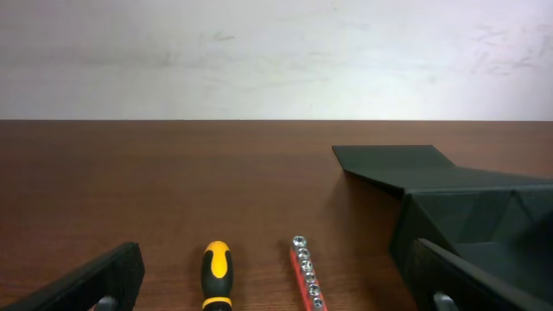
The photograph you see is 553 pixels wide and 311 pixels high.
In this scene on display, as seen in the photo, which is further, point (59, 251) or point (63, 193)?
point (63, 193)

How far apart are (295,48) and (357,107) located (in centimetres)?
19.6

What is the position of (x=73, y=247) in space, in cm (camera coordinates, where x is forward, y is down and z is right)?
(31.2, 10.2, -23.0)

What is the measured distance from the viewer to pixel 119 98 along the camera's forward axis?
0.584m

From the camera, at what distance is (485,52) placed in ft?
1.977

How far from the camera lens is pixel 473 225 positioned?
1.086ft

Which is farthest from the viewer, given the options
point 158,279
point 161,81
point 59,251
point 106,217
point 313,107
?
point 313,107

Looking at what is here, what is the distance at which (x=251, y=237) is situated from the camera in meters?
0.337

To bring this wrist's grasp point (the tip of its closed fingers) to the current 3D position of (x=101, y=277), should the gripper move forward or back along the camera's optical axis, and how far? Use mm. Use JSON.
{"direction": "back", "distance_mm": 22}

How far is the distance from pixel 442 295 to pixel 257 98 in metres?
0.567

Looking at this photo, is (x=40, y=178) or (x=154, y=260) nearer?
(x=154, y=260)

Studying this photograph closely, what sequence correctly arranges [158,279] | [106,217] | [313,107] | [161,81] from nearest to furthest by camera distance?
[158,279] < [106,217] < [161,81] < [313,107]

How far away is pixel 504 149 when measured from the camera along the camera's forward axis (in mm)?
565

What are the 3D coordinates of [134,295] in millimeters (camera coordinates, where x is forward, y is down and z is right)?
(90, 45, -47)

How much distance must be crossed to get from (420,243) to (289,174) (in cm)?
37.1

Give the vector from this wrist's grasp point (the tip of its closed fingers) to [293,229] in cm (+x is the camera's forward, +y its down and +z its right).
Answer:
(25.6, 5.8, 2.0)

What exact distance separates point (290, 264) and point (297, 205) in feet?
0.336

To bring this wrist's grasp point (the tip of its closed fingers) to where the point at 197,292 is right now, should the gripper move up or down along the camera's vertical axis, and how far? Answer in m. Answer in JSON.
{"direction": "down", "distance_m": 0.099}

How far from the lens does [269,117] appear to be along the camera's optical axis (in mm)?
638

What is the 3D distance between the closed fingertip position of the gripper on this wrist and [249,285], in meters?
0.210

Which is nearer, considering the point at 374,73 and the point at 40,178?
the point at 40,178

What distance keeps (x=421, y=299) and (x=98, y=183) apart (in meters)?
0.450

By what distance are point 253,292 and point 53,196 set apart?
1.040 ft

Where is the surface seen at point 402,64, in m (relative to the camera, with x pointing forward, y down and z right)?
(0.602, -0.198, 0.267)

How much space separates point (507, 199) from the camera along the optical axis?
0.315 meters

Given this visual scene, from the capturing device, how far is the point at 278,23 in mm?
541

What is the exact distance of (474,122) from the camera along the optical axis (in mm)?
684
